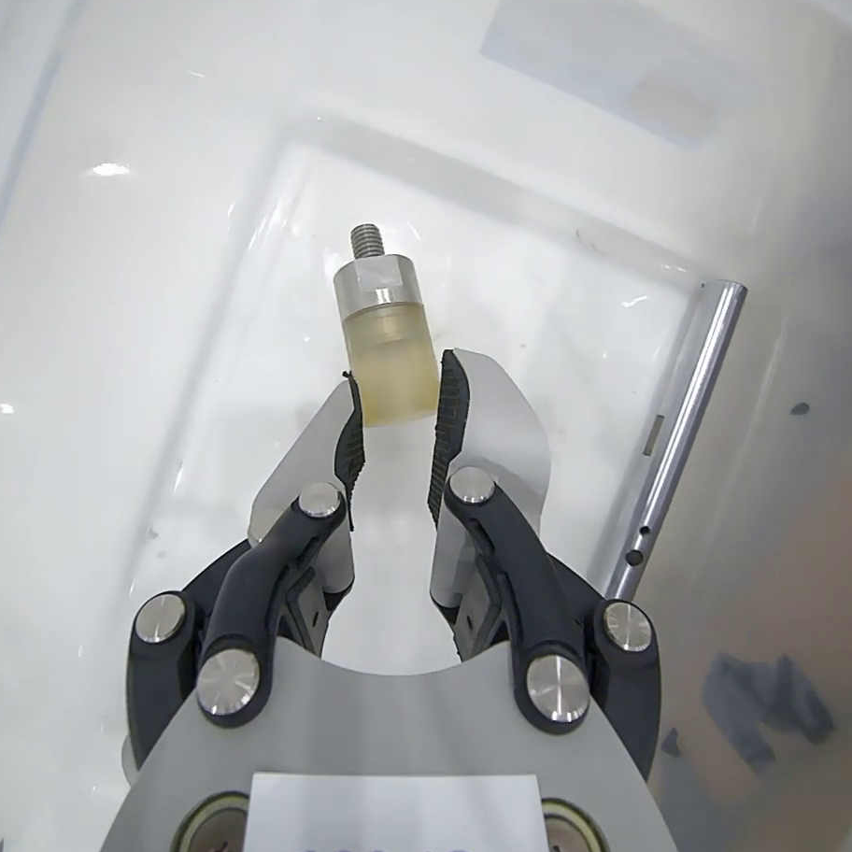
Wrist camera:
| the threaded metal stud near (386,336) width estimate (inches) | 0.9 |
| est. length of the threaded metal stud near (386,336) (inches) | 2.3 |
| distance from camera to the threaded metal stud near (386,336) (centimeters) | 12.0 |
